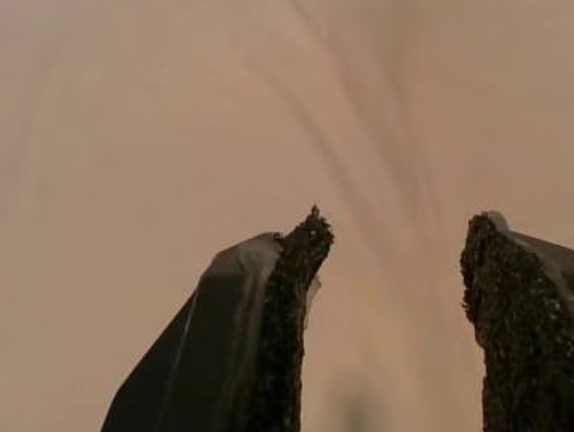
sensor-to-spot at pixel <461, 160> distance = 0.404 metres
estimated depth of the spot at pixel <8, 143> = 0.264 metres
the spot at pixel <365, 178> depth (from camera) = 0.275 metres
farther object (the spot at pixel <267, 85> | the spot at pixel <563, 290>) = The spot at pixel <267, 85>
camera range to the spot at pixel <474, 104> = 0.428 metres
